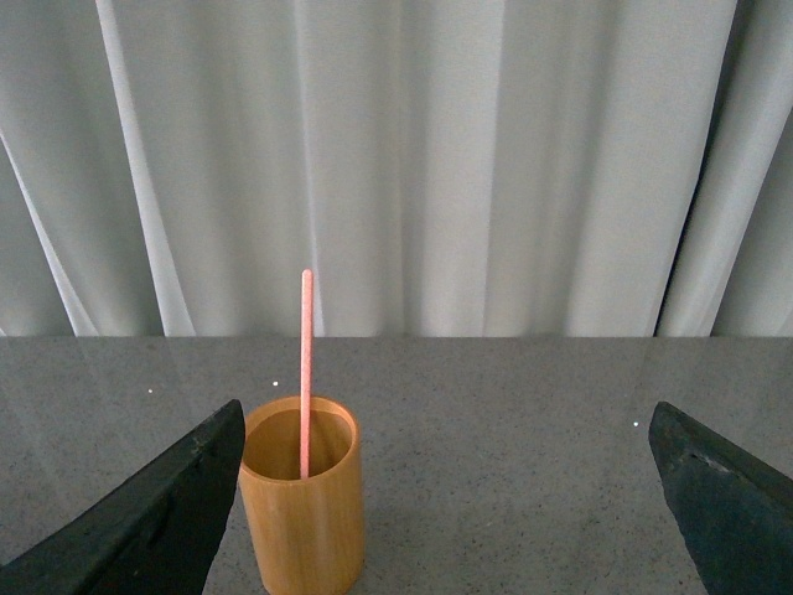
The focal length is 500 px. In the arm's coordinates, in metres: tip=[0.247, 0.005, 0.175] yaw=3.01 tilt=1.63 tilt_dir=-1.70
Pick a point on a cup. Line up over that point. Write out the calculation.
Cup: pixel (304, 521)
Spot straight below the gripper: below the image
Offset right in the image ~ -0.070 m
Offset up in the image ~ 0.130 m
Image right, in the arm's axes = (cos(yaw), sin(yaw)) = (cos(3.01), sin(3.01)) = (-0.991, 0.131)
Image up, in the arm's axes = (-sin(yaw), cos(yaw)) = (-0.131, -0.991)
Move = offset right * image right + offset up * image up = -0.070 * (-0.991, 0.131) + 0.130 * (-0.131, -0.991) = (0.052, -0.138) m
Goal = tip + move = (0.247, 0.005) + (0.052, -0.138) = (0.299, -0.133) m
Length of the move = sqrt(0.052**2 + (-0.138)**2) = 0.147 m
Lined up before the move (within 0.02 m)? 0.147 >= 0.02, so no
